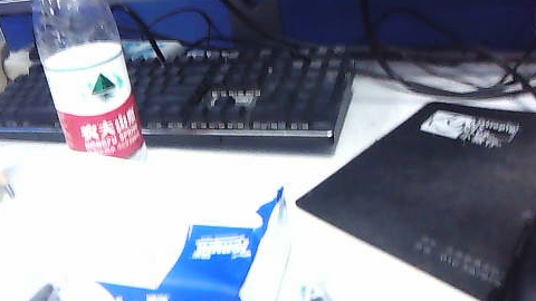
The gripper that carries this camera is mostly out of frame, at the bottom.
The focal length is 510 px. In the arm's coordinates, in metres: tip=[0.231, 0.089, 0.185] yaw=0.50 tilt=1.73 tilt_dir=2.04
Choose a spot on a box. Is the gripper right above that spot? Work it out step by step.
Box: pixel (210, 272)
Going straight down, the gripper lands: below the picture
Error right in the picture ≈ -0.022 m
Error up in the picture ≈ 0.135 m
Picture right, in the arm's axes = (cos(yaw), sin(yaw)) = (cos(0.50), sin(0.50)) = (0.878, 0.479)
Picture up, in the arm's axes = (-sin(yaw), cos(yaw)) = (-0.479, 0.878)
Move = error right × picture right + error up × picture up = -0.022 × (0.878, 0.479) + 0.135 × (-0.479, 0.878) = (-0.084, 0.108) m
Target = tip + move = (0.231, 0.089) + (-0.084, 0.108) = (0.147, 0.197) m
Length of the move = √((-0.084)² + 0.108²) = 0.137 m
Lined up (within 0.02 m)? 0.137 ≥ 0.02, so no
